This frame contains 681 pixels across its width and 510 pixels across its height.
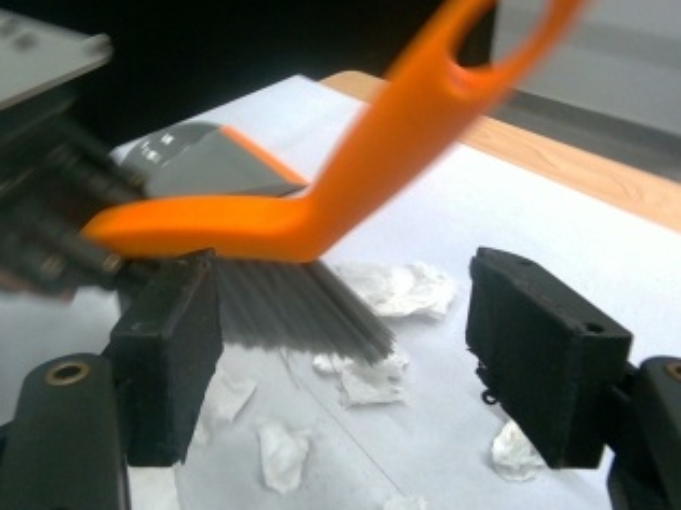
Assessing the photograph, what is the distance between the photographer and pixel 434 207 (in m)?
0.426

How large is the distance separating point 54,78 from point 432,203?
32.3 centimetres

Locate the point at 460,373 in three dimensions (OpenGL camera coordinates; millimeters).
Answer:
(74, -74, -298)

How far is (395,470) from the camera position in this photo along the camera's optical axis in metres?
0.256

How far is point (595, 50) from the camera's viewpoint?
162.1cm

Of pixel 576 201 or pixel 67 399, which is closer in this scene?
pixel 67 399

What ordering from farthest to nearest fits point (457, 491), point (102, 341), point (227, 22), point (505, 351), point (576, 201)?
point (227, 22) > point (576, 201) > point (102, 341) > point (457, 491) > point (505, 351)

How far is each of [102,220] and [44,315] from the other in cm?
22.7

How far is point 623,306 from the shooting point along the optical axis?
329mm

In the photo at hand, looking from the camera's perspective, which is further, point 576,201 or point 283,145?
point 283,145

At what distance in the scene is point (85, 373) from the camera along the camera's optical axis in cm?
6.4

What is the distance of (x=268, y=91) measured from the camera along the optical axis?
0.646 metres

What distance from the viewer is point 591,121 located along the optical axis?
1.778 meters

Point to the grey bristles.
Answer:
(311, 310)

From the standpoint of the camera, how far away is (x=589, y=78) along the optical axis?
1.693 meters

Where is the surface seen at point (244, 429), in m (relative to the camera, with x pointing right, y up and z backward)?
(-0.058, -0.105, -0.277)

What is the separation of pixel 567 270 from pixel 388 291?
13.4 centimetres

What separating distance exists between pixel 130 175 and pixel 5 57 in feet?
0.225
